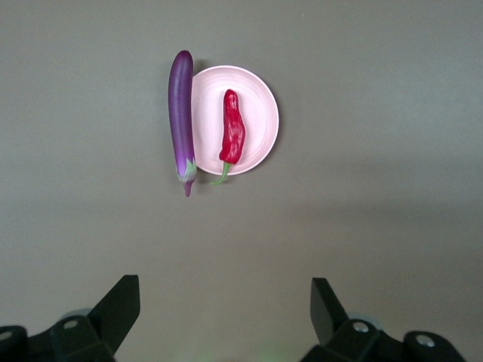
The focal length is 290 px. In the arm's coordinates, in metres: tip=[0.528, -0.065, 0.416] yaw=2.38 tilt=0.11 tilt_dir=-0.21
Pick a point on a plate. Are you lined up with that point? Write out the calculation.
Plate: at (257, 103)
Spot straight below the gripper: (259, 184)
Error right in the picture ≈ 0.000 m
Error up in the picture ≈ 0.153 m
Picture right, in the arm's axes = (cos(yaw), sin(yaw)) = (cos(2.38), sin(2.38)) = (-0.724, 0.690)
Picture up, in the arm's axes = (-sin(yaw), cos(yaw)) = (-0.690, -0.724)
Move = error right × picture right + error up × picture up = 0.000 × (-0.724, 0.690) + 0.153 × (-0.690, -0.724) = (-0.106, -0.111) m
New position = tip + move = (0.528, -0.065) + (-0.106, -0.111) = (0.422, -0.176) m
Distance to move = √((-0.106)² + (-0.111)²) = 0.153 m
Lined up (within 0.02 m)? 0.153 ≥ 0.02, so no
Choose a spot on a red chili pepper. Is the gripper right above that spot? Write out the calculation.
Red chili pepper: at (234, 128)
Spot straight below the gripper: (259, 184)
Error right in the picture ≈ -0.042 m
Error up in the picture ≈ 0.108 m
Picture right, in the arm's axes = (cos(yaw), sin(yaw)) = (cos(2.38), sin(2.38)) = (-0.724, 0.690)
Picture up, in the arm's axes = (-sin(yaw), cos(yaw)) = (-0.690, -0.724)
Move = error right × picture right + error up × picture up = -0.042 × (-0.724, 0.690) + 0.108 × (-0.690, -0.724) = (-0.044, -0.107) m
New position = tip + move = (0.528, -0.065) + (-0.044, -0.107) = (0.484, -0.172) m
Distance to move = √((-0.044)² + (-0.107)²) = 0.116 m
Lined up (within 0.02 m)? 0.116 ≥ 0.02, so no
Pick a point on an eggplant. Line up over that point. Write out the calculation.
Eggplant: at (179, 86)
Spot straight below the gripper: (259, 184)
Error right in the picture ≈ -0.127 m
Error up in the picture ≈ 0.178 m
Picture right, in the arm's axes = (cos(yaw), sin(yaw)) = (cos(2.38), sin(2.38)) = (-0.724, 0.690)
Picture up, in the arm's axes = (-sin(yaw), cos(yaw)) = (-0.690, -0.724)
Move = error right × picture right + error up × picture up = -0.127 × (-0.724, 0.690) + 0.178 × (-0.690, -0.724) = (-0.031, -0.217) m
New position = tip + move = (0.528, -0.065) + (-0.031, -0.217) = (0.497, -0.282) m
Distance to move = √((-0.031)² + (-0.217)²) = 0.219 m
Lined up before the move (within 0.02 m)? 0.219 ≥ 0.02, so no
